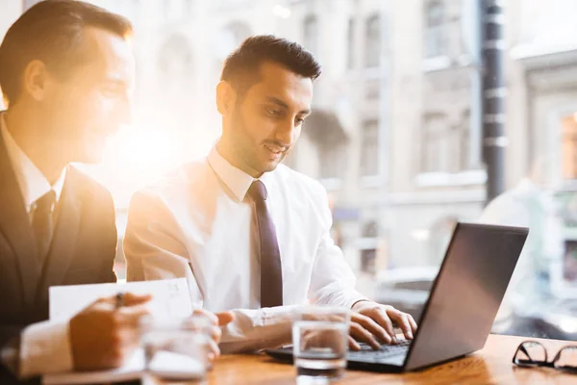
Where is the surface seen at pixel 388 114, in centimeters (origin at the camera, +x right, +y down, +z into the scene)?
(139, -109, 878)

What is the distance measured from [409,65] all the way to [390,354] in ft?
25.8

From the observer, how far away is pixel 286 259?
1623mm

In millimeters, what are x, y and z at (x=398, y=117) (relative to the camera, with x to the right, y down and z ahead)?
(1515, -1025, 8703)

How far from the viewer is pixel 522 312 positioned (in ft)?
17.8

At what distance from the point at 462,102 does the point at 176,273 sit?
7.25 meters

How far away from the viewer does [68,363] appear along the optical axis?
2.86 ft

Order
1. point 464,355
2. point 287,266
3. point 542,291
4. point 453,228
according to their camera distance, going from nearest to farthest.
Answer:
point 453,228
point 464,355
point 287,266
point 542,291

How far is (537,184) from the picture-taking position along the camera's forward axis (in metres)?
6.57

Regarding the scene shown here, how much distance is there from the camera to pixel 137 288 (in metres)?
1.00

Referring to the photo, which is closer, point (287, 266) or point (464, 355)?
point (464, 355)

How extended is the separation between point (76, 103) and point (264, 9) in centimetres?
782

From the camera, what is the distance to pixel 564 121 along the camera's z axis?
650cm

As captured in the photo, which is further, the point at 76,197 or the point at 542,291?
the point at 542,291

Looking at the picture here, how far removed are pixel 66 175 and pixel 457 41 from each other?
24.7ft

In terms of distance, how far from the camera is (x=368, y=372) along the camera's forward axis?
3.34ft

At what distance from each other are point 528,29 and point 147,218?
6.47 meters

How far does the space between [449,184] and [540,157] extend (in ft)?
5.18

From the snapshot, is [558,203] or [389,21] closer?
[558,203]

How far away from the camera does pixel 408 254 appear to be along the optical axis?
8.49m

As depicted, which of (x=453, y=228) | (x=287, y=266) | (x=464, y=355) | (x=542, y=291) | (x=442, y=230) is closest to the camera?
(x=453, y=228)

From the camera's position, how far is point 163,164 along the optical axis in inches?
181

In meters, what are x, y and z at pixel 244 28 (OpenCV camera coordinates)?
(-0.62, -2.31, 8.90)
